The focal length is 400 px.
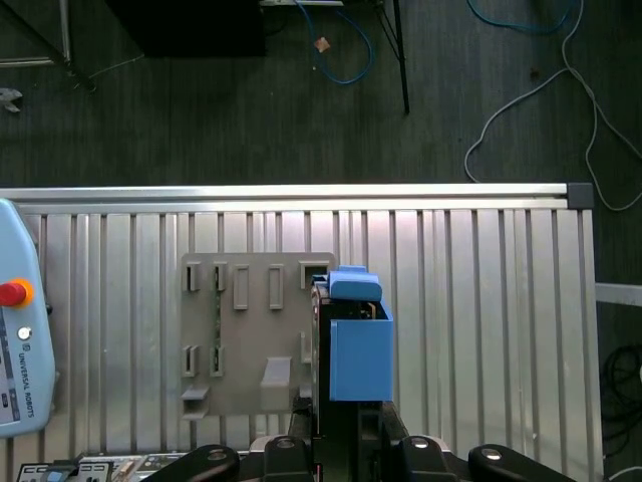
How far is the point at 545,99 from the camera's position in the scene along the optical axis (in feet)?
4.701

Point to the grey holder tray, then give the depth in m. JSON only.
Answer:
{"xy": [250, 340], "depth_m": 0.532}

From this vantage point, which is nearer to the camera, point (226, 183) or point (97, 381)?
point (97, 381)

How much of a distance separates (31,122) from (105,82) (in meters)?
0.286

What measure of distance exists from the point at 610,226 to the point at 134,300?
1576 millimetres

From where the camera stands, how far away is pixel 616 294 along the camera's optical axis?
42.08 inches

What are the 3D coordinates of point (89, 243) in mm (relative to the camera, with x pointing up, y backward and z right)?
(3, -533, -314)

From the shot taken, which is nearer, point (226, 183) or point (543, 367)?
point (543, 367)

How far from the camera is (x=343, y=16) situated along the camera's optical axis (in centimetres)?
141.2

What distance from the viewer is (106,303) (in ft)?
1.741

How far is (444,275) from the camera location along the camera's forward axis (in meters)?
0.558

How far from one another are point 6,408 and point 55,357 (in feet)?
0.240

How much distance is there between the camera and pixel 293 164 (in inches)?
54.44

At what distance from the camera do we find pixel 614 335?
1393 millimetres

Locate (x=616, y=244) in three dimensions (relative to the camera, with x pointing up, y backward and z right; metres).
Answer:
(0.004, -1.416, 1.066)

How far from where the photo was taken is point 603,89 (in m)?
1.442

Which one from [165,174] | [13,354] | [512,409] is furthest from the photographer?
[165,174]

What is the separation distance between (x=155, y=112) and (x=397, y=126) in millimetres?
848
